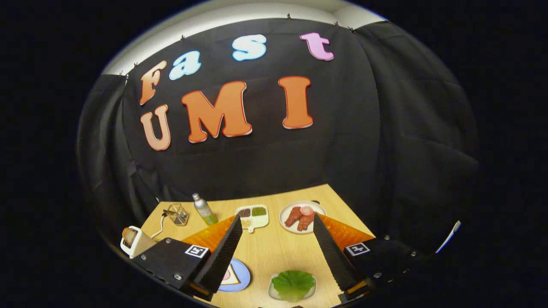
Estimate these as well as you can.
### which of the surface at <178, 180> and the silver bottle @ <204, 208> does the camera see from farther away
surface at <178, 180>

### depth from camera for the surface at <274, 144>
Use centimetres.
72.7

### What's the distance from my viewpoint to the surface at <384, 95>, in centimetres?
61.8

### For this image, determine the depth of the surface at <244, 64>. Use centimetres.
54.9

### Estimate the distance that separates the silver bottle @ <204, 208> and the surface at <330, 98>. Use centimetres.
88.2

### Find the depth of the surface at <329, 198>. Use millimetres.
663

